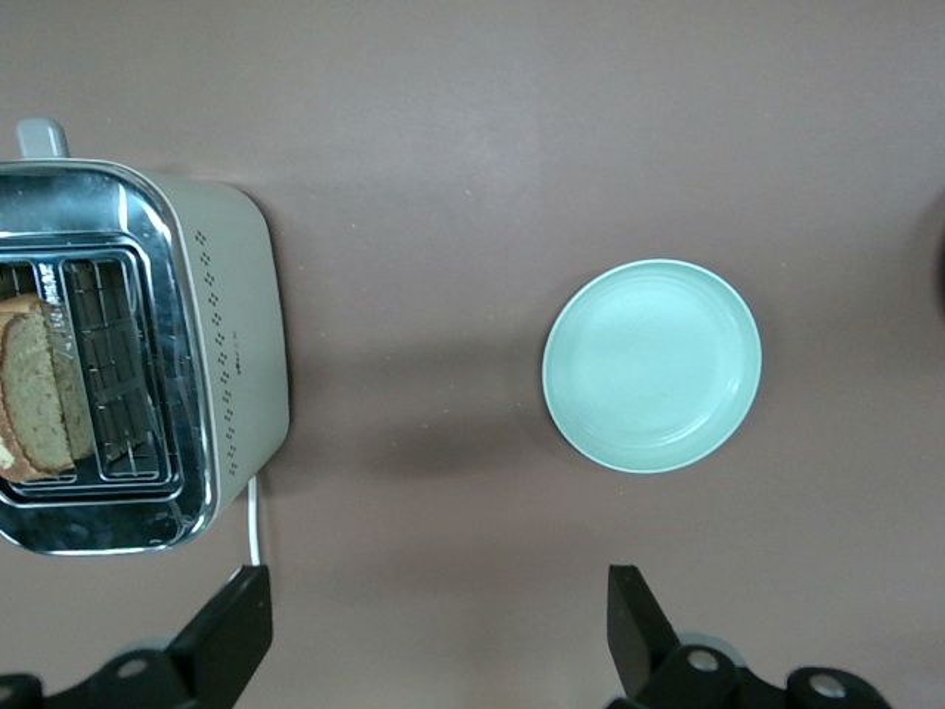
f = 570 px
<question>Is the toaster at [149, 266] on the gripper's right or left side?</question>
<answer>My answer: left.</answer>
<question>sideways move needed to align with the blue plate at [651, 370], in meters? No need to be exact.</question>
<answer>It comes to 0.17 meters right.</answer>
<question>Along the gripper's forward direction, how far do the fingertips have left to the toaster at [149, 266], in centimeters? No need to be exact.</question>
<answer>Looks like 18 centimeters.</answer>
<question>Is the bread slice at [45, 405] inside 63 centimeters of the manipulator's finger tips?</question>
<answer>Yes</answer>
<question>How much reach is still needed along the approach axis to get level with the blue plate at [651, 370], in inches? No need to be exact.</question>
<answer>Around 15 inches to go.</answer>
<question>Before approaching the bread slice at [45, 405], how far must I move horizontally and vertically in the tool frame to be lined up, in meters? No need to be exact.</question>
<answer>It's 0.24 meters left and 0.02 meters up.</answer>
